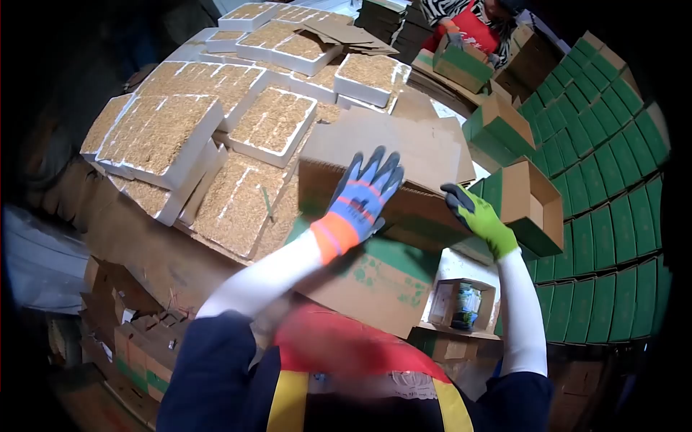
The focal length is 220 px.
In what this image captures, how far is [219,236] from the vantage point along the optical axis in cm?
52.4

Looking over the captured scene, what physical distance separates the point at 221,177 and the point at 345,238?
0.442 meters

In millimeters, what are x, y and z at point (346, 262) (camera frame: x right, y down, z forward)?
(13, 125, 587)

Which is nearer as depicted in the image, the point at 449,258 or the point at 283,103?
the point at 283,103

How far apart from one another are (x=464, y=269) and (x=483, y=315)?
0.192m

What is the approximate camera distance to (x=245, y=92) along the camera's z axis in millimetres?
510

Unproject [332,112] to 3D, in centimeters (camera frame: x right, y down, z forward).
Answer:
(-3.1, -35.1, 68.9)

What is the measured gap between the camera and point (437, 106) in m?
0.908

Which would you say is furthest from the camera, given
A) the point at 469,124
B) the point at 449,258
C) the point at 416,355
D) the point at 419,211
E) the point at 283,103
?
the point at 469,124

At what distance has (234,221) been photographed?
54.3 cm

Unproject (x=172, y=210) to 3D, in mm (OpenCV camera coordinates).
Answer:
(-394, -14, 406)

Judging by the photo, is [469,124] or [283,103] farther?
[469,124]

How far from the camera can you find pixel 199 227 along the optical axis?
1.694 feet

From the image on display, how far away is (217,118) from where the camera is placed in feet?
1.435

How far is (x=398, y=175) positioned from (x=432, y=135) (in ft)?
1.229

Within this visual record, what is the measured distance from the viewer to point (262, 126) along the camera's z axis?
56.2 centimetres

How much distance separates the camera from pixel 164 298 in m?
1.087

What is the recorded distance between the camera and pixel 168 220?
414 millimetres

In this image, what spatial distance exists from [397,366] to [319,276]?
372 mm

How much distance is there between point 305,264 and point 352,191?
0.426 feet

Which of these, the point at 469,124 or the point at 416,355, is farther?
the point at 469,124

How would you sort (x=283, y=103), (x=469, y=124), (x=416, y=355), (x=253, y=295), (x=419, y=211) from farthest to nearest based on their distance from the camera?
(x=469, y=124) → (x=283, y=103) → (x=419, y=211) → (x=253, y=295) → (x=416, y=355)

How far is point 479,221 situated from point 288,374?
36.1 centimetres
